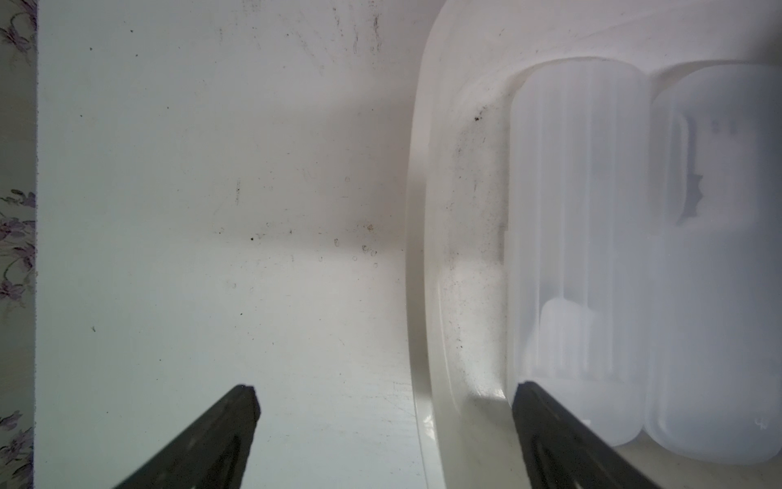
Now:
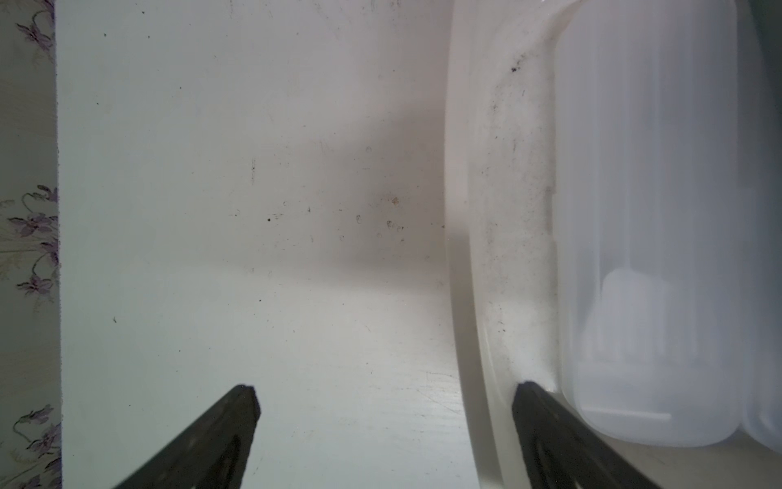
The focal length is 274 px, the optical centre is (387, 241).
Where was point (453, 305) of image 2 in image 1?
[410, 333]
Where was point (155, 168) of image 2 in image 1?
[140, 184]
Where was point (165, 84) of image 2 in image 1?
[152, 103]
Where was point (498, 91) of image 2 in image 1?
[463, 136]
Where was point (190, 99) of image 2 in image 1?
[177, 119]
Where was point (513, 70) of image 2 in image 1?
[476, 119]
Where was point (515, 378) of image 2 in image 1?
[469, 389]
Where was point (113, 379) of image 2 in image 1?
[90, 387]
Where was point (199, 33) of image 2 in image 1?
[188, 57]
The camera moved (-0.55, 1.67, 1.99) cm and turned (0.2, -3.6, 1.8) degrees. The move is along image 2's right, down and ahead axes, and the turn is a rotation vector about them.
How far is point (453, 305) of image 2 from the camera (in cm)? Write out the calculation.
Same point in image 1: (410, 333)
Lens distortion: small
Corrected for the turn = (410, 333) rotated by (-0.2, 3.6, -1.8) degrees = (430, 334)
Shift in y = 334 − 305 = 29 px
Pixels from centre = 334 − 241 = 93 px
Depth = (focal length × move down − pixels from centre × move ahead) ÷ shift = (274 × 1.67 − 93 × 1.99) ÷ 29 = (457.58 − 185.07) ÷ 29 = 272.51 ÷ 29 = 9.4 cm
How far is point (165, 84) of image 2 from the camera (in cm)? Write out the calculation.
Same point in image 1: (152, 103)
Lens distortion: small, but non-square pixels can throw off triangulation
Estimated depth ≈ 21.4 cm
